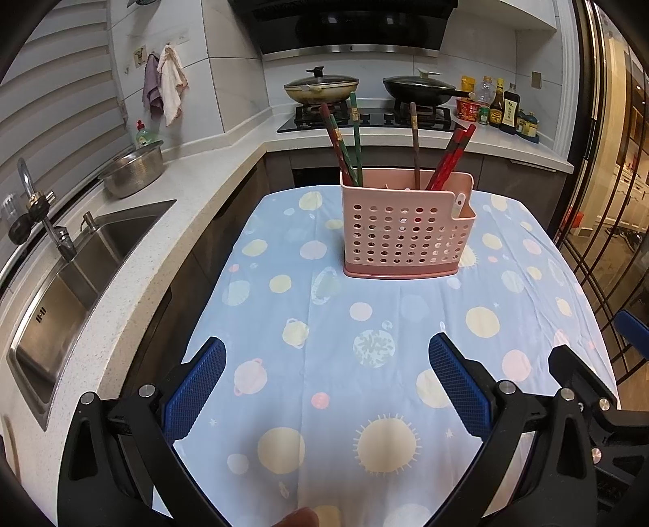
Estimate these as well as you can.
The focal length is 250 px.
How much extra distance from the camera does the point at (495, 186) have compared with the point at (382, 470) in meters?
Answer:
My estimate is 0.607 m.
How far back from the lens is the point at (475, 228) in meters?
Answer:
Maybe 0.433 m.
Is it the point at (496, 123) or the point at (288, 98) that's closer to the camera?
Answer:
Going with the point at (496, 123).
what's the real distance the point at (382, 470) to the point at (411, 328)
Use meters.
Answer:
Around 0.177 m, point to point.
